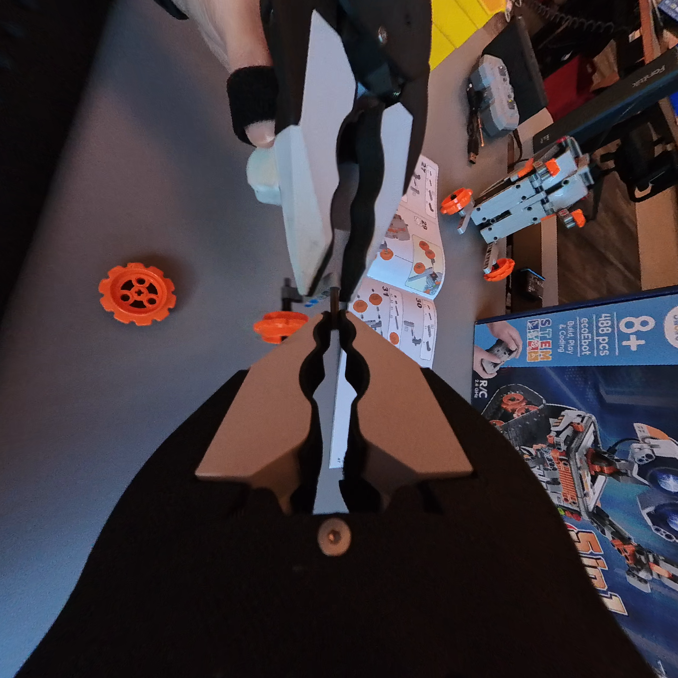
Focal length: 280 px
distance from camera to the spot at 184,295 (cm) ... 20.3
the spot at 666,1 camera distance (cm) ... 140.1
the spot at 155,141 distance from viewpoint (cm) ... 20.2
